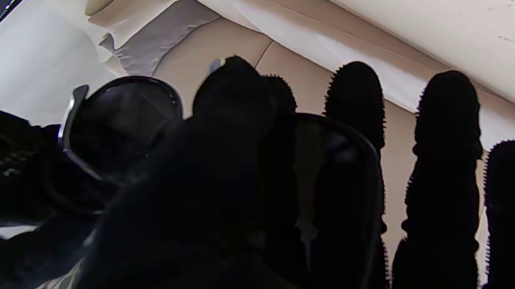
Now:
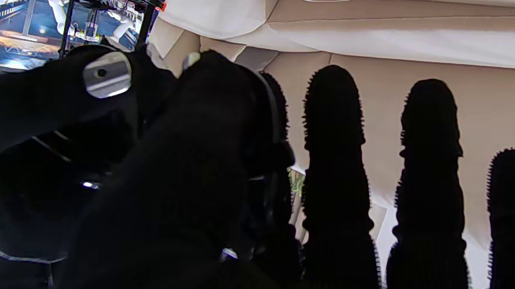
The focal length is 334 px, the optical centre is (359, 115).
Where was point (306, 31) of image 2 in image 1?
[256, 7]
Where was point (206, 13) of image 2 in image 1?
out of view
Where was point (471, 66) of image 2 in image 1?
[394, 104]
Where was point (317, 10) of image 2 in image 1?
out of view
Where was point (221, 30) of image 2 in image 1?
out of view
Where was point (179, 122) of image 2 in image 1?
on the gripper
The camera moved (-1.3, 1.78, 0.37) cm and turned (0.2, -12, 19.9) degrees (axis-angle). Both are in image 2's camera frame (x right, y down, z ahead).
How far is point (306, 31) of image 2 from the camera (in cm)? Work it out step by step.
Match in image 1: (256, 7)
Lens distortion: small
Without the rotation = (256, 7) rotated by (-0.2, 12, -19.9) degrees = (299, 41)
Shift in y = 41 − 31 = 10 px
Pixels from centre = 41 − 115 = -74 px
Depth = (focal length × move down − pixels from centre × move ahead) ÷ shift = (334 × 1.78 − (-74) × 0.37) ÷ 10 = (594.52 − (-27.38)) ÷ 10 = 621.9 ÷ 10 = 62.2 cm
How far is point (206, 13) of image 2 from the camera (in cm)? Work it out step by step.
Match in image 1: out of view, so can't triangulate
Depth by eye ≈ 79.5 cm
